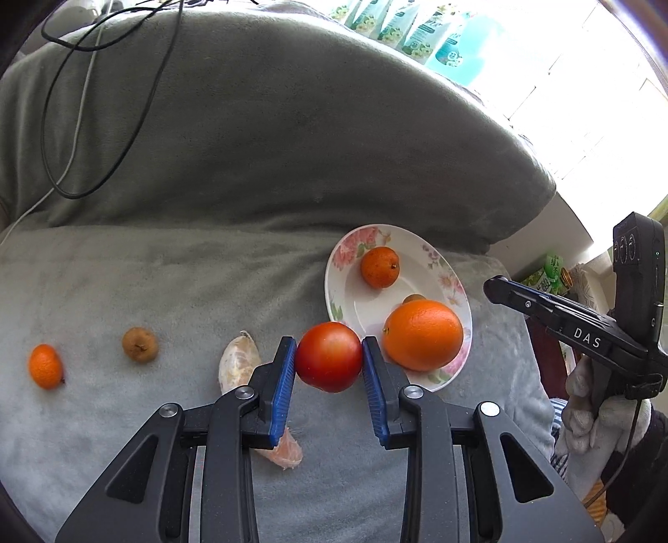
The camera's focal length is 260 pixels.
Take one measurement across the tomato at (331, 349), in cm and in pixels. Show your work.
Actual size ≈ 3.2 cm
Edges: (319, 389), (340, 322)
Size in pixels = √((340 - 319)² + (389 - 322)²) = 70 px
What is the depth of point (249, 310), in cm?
20.9
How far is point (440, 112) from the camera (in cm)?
18.5
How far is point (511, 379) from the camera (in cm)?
28.5
